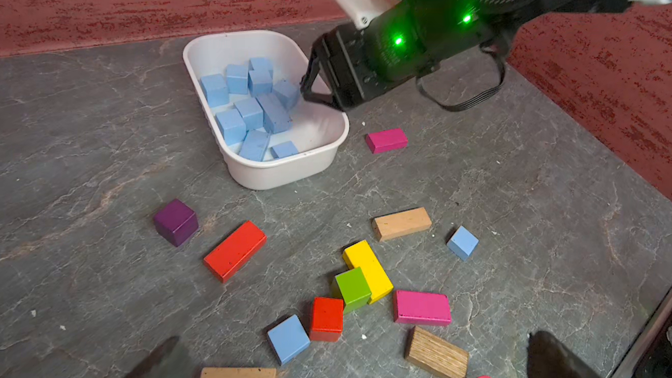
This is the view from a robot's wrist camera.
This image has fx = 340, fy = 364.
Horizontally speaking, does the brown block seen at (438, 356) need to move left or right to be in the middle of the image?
left
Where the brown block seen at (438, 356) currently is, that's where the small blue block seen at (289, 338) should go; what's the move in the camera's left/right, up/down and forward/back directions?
14.5 centimeters right, 2.8 centimeters down, 2.1 centimeters forward
